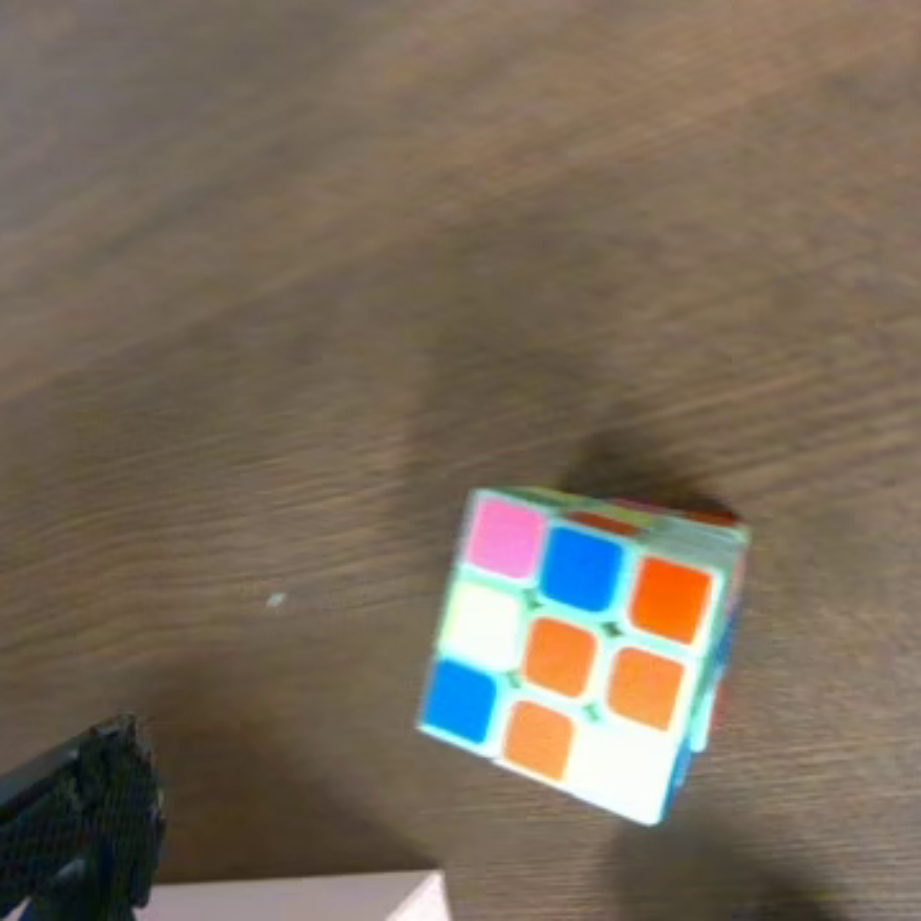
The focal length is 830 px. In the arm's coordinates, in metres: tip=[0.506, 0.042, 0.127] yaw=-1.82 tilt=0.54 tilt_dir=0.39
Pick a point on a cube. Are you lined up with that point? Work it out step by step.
Cube: at (582, 651)
Where the gripper would land: (689, 634)
Error right in the image ≈ -0.022 m
Error up in the image ≈ -0.006 m
Image right, in the arm's axes = (cos(yaw), sin(yaw)) = (cos(-1.82), sin(-1.82)) = (-0.247, -0.969)
Image up, in the arm's axes = (-sin(yaw), cos(yaw)) = (0.969, -0.247)
Move = error right · image right + error up · image up = -0.022 · (-0.247, -0.969) + (-0.006) · (0.969, -0.247) = (0.000, 0.023) m
Target = tip + move = (0.506, 0.042) + (0.000, 0.023) = (0.506, 0.065) m
Length of the move = √(0.000² + 0.023²) = 0.023 m
Lined up (within 0.02 m)? 0.023 ≥ 0.02, so no
